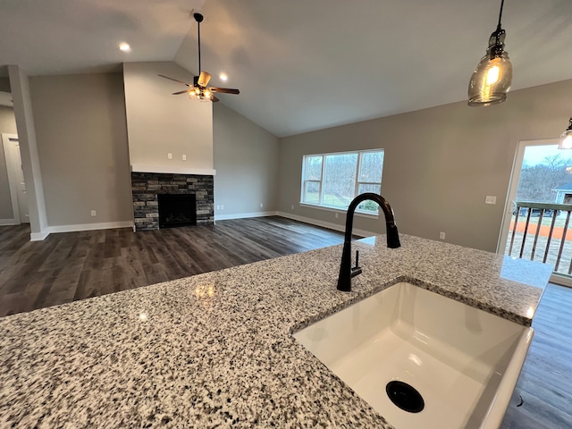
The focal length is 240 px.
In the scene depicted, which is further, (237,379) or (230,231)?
(230,231)

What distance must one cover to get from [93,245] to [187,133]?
2888mm

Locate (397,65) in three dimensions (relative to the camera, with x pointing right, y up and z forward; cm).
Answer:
(152, 204, 326)

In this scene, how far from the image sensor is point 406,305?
1.08m

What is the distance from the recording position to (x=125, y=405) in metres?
0.43

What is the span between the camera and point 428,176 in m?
4.14

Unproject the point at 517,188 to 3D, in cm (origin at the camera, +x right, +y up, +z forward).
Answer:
(323, 37, 332)

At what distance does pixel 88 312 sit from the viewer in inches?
28.8

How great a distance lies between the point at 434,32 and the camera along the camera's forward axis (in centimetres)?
265

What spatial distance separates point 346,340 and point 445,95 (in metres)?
4.21

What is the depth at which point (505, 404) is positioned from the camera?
0.54 metres

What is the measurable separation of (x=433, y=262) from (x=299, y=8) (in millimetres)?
3199

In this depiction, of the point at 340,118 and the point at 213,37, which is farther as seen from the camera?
the point at 340,118

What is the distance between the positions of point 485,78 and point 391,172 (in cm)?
359

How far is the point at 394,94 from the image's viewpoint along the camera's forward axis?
3.91 metres

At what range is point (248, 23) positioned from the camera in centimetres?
338

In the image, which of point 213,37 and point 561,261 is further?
point 213,37

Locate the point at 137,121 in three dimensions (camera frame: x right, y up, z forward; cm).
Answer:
(-300, 186, 480)

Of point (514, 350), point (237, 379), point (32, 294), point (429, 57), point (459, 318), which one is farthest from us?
point (429, 57)

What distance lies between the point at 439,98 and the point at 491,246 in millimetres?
2390

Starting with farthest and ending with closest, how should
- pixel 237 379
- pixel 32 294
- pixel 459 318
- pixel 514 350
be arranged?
1. pixel 32 294
2. pixel 459 318
3. pixel 514 350
4. pixel 237 379

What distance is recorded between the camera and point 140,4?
304 cm

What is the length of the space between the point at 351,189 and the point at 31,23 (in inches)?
226
